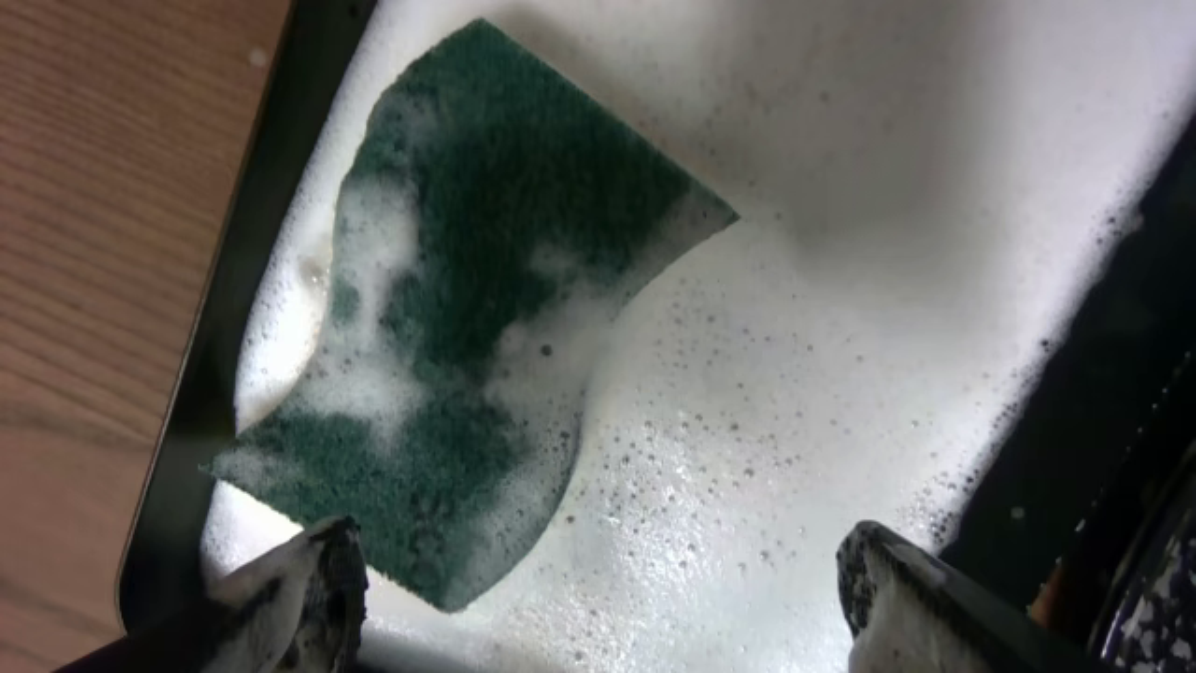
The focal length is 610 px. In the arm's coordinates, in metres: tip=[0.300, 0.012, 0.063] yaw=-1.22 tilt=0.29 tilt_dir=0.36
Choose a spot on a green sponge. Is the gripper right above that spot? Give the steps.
Green sponge: pixel (516, 212)
Going straight down, the gripper lands at: (598, 420)
Error right in the picture ≈ -0.018 m
Error up in the picture ≈ 0.055 m
Picture right, in the arm's axes = (cos(yaw), sin(yaw)) = (cos(-1.22), sin(-1.22)) = (0.344, -0.939)
Picture up, in the arm's axes = (-sin(yaw), cos(yaw)) = (0.939, 0.344)
Move = error right · picture right + error up · picture up = -0.018 · (0.344, -0.939) + 0.055 · (0.939, 0.344) = (0.045, 0.036) m
Target = tip + move = (0.300, 0.012) + (0.045, 0.036) = (0.345, 0.048) m
Distance to move = √(0.045² + 0.036²) = 0.058 m
Lined up (within 0.02 m)? 0.058 ≥ 0.02, so no
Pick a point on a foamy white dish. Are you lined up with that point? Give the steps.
Foamy white dish: pixel (924, 137)
Going straight down, the gripper lands at: (598, 420)
Error right in the picture ≈ 0.080 m
Error up in the picture ≈ 0.074 m
Picture right, in the arm's axes = (cos(yaw), sin(yaw)) = (cos(-1.22), sin(-1.22)) = (0.344, -0.939)
Picture up, in the arm's axes = (-sin(yaw), cos(yaw)) = (0.939, 0.344)
Move = error right · picture right + error up · picture up = 0.080 · (0.344, -0.939) + 0.074 · (0.939, 0.344) = (0.097, -0.050) m
Target = tip + move = (0.300, 0.012) + (0.097, -0.050) = (0.397, -0.038) m
Distance to move = √(0.097² + (-0.050)²) = 0.109 m
Lined up (within 0.02 m)? 0.109 ≥ 0.02, so no
